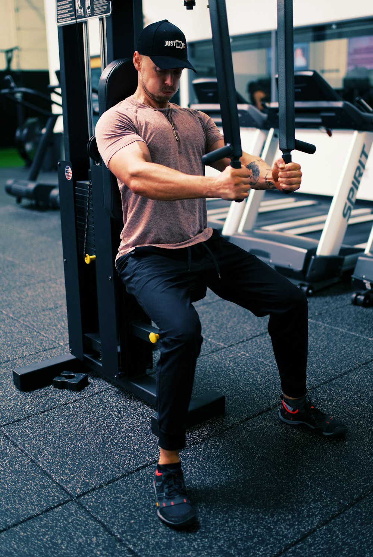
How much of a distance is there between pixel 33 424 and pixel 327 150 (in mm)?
4902

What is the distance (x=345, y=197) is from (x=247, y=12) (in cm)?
370

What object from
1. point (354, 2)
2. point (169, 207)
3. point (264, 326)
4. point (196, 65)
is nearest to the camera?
point (169, 207)

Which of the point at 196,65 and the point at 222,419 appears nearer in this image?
the point at 222,419

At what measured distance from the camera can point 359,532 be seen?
148cm

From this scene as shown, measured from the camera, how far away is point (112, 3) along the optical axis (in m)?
1.93

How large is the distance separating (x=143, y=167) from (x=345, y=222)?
228 centimetres

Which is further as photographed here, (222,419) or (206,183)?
(222,419)

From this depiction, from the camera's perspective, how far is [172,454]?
5.37ft

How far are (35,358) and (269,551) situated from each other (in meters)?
1.53

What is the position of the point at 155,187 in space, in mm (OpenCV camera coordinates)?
(-91, -266, 1600)

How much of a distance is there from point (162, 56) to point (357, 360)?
1590 millimetres

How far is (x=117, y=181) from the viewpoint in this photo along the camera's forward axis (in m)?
1.89

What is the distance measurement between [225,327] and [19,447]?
1.36 metres

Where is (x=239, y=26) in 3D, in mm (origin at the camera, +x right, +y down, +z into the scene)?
(621, -2942, 6379)

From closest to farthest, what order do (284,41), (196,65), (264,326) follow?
1. (284,41)
2. (264,326)
3. (196,65)

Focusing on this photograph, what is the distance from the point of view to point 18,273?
3.96 metres

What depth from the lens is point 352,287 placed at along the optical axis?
3512 mm

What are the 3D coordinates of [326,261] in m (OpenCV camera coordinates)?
(0.89, -0.11, 3.47)

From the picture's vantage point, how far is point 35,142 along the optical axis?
7.88 metres

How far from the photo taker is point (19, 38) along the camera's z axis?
38.3 feet

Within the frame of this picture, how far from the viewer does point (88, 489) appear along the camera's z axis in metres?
1.67

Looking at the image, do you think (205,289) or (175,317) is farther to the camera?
(205,289)
